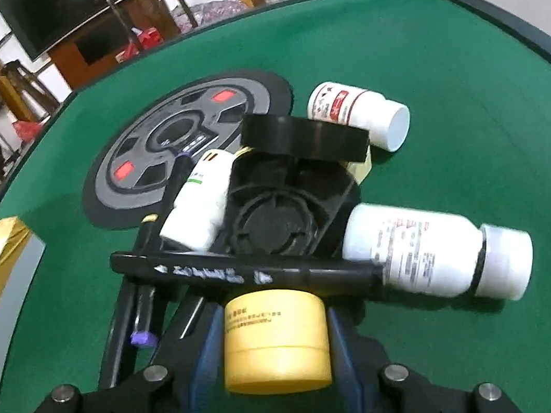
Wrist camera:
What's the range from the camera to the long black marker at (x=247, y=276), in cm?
12.1 centimeters
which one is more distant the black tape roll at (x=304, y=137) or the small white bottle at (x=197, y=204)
The small white bottle
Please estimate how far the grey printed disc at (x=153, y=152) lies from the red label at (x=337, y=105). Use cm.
17.9 centimeters
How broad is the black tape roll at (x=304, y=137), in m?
0.016 meters
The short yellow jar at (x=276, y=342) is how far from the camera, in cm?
9.7 centimeters
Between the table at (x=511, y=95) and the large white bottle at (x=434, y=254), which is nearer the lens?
The large white bottle
